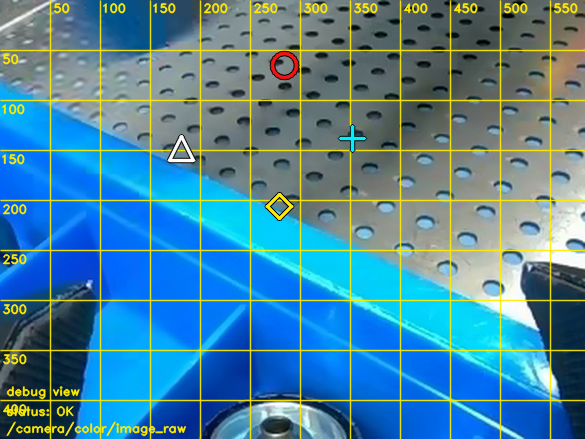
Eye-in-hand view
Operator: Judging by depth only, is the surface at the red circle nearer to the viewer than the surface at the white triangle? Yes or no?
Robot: no
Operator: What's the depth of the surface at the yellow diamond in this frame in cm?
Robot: 24.6
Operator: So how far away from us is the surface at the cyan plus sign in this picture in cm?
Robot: 27.9
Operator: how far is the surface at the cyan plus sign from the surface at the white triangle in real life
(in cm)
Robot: 7.3
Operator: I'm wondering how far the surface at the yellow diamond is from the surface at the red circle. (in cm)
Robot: 10.3
